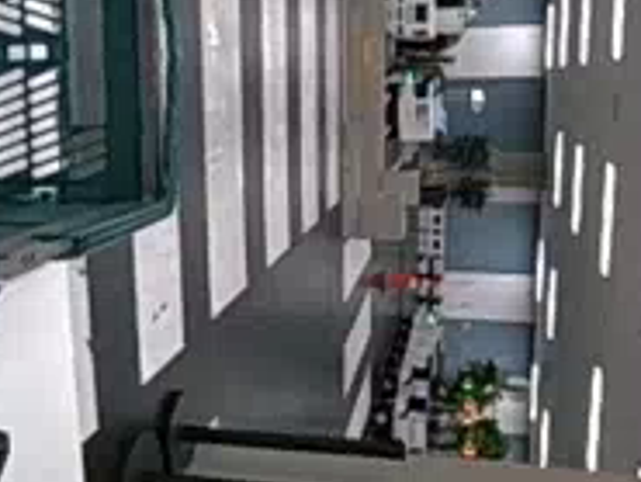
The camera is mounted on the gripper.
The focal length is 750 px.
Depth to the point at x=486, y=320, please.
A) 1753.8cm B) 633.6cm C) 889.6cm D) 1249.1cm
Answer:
D) 1249.1cm
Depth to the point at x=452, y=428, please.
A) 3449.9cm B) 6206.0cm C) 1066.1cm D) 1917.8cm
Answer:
C) 1066.1cm
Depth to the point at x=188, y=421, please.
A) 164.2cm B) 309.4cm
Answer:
B) 309.4cm
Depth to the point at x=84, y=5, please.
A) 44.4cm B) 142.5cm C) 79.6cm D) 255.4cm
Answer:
A) 44.4cm
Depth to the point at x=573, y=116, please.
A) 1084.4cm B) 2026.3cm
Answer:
A) 1084.4cm
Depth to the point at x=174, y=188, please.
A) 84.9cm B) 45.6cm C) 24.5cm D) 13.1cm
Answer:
B) 45.6cm
